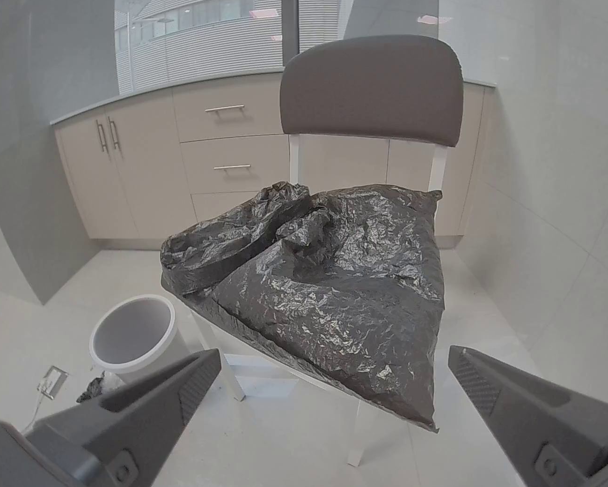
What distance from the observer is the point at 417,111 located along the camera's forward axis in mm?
362

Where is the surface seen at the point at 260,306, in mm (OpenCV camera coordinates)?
(-40, 57, 218)

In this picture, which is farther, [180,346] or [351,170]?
[351,170]

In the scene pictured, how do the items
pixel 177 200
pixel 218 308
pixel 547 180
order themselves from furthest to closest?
pixel 177 200, pixel 547 180, pixel 218 308

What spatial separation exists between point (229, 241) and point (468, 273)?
3.387ft

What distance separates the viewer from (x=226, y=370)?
527mm

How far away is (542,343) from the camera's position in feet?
1.66

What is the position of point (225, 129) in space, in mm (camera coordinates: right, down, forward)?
(-303, -421, 844)

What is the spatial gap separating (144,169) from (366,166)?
0.95 meters

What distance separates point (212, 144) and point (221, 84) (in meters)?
0.23

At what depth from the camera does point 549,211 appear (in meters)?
0.49

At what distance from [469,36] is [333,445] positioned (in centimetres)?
155.4

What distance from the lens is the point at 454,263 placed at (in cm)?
100.1

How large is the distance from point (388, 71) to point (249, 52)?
1104 millimetres

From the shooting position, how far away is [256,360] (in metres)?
0.70

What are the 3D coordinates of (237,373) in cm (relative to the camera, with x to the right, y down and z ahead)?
(-20.0, 38.0, 66.3)

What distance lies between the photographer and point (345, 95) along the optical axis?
422 mm

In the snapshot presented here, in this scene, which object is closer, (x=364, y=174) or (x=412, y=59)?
(x=412, y=59)

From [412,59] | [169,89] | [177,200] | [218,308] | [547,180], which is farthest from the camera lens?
[177,200]

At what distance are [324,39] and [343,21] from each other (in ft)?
0.48

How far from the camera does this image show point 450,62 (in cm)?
29.7

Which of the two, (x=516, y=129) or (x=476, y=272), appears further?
(x=476, y=272)

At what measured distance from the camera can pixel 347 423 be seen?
1.709 ft
